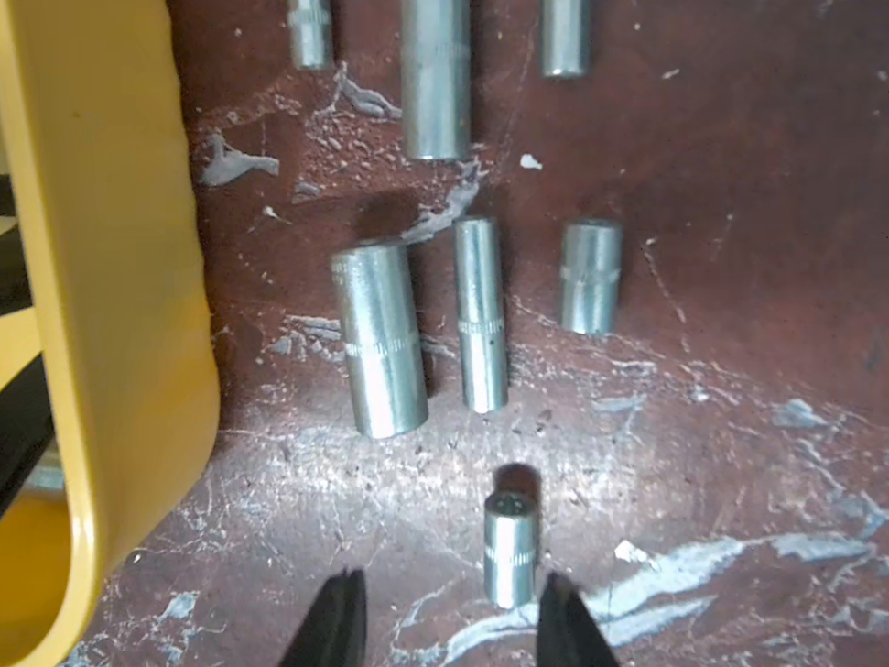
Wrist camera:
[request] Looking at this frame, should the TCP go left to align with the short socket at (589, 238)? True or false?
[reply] false
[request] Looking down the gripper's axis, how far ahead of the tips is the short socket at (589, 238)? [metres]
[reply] approximately 0.07 metres
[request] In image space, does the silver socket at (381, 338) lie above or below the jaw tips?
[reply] above
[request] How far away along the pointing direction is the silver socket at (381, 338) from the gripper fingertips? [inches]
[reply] approximately 3 inches
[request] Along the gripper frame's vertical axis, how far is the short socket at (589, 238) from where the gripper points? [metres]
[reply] 0.03 metres up
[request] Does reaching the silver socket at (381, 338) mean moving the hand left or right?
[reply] left
